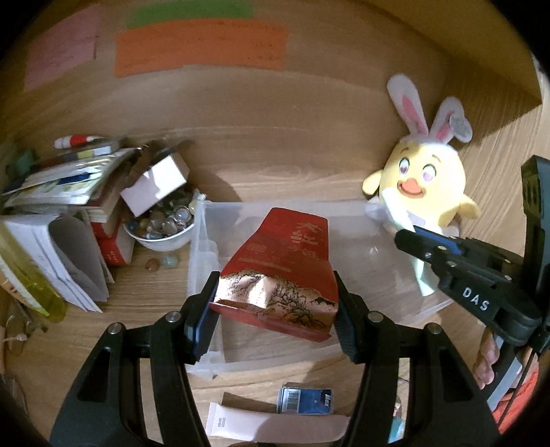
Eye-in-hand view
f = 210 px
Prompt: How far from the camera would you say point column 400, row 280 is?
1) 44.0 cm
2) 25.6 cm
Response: 2) 25.6 cm

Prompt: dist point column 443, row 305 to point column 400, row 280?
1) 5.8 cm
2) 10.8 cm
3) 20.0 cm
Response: 2) 10.8 cm

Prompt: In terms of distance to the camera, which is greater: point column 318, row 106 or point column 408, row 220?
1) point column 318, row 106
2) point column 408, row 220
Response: 1) point column 318, row 106

